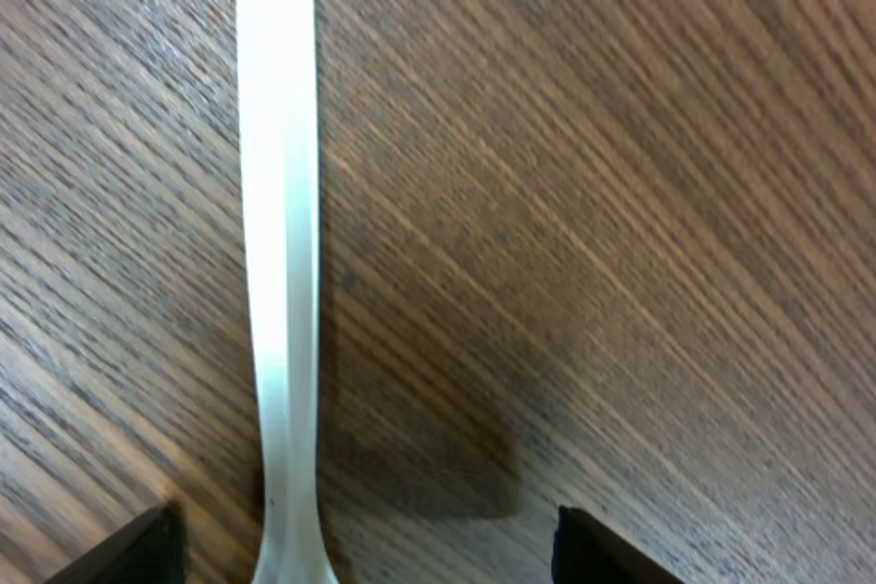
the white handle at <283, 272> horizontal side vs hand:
left
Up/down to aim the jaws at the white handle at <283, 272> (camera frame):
up
